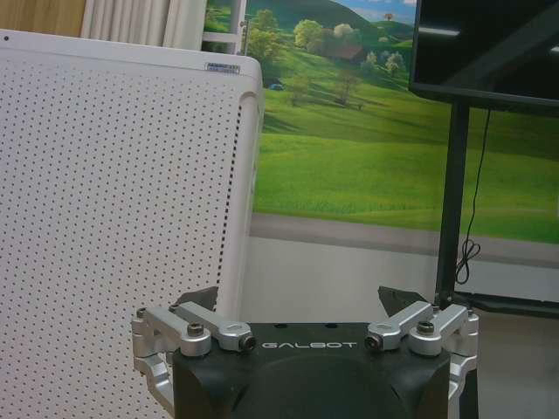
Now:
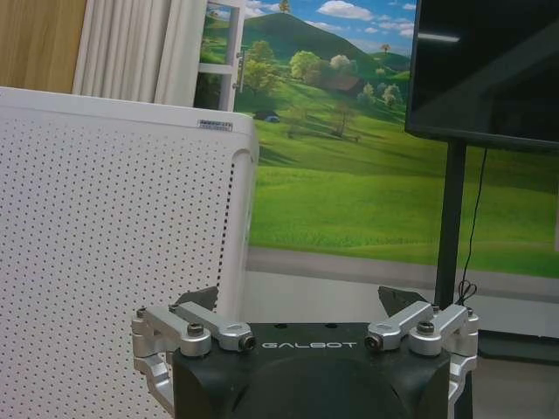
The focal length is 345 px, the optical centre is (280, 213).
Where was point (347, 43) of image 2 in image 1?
[350, 12]
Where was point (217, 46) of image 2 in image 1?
[221, 15]
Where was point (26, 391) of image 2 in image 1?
[35, 329]
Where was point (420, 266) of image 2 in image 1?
[423, 232]
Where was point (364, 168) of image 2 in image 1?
[367, 135]
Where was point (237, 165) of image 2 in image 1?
[244, 108]
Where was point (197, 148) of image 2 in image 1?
[205, 91]
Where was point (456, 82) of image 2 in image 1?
[459, 41]
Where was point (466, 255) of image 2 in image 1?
[469, 220]
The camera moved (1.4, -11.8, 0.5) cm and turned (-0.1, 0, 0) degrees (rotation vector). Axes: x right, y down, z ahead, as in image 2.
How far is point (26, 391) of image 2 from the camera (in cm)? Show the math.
Same point in image 1: (35, 329)
Lens distortion: small
Without the rotation = (35, 329) rotated by (0.1, 0, 0) degrees = (35, 328)
Disparity in y = 328 − 391 = -63 px
Pixels from centre = 328 − 213 = 115 px
Depth = (focal length × move down − pixels from centre × move ahead) / disparity = (345 × (-11.8) − 115 × 0.5) / (-63) = (-4071 − 57.5) / (-63) = -4128.5 / (-63) = 65.5 cm
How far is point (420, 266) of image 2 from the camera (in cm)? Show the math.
Same point in image 1: (423, 232)
Lens distortion: small
Without the rotation = (423, 232) rotated by (0.1, 0, 0) degrees = (423, 231)
Disparity in y = 231 − 266 = -35 px
Pixels from centre = 231 − 213 = 18 px
Depth = (focal length × move down − pixels from centre × move ahead) / disparity = (345 × (-11.8) − 18 × 0.5) / (-35) = (-4071 − 9) / (-35) = -4080 / (-35) = 116.6 cm
